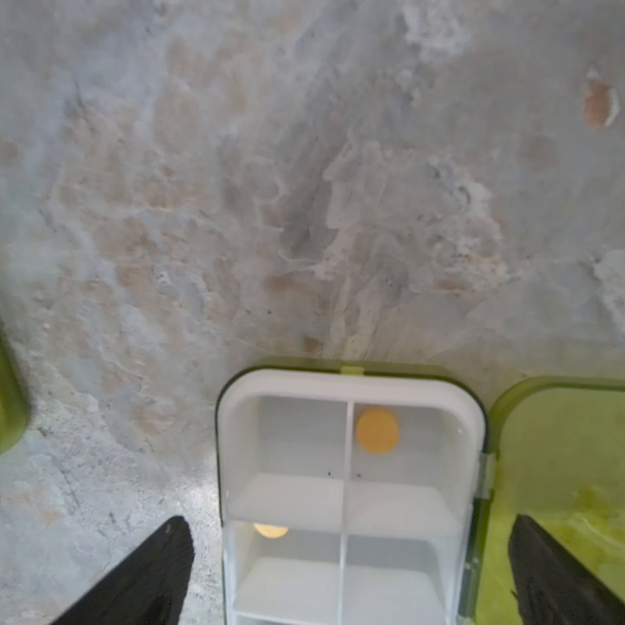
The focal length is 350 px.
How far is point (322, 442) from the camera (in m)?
0.106
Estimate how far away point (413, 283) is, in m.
0.094
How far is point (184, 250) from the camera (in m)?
0.097
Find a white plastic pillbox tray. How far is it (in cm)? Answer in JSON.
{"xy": [365, 563], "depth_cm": 11.4}
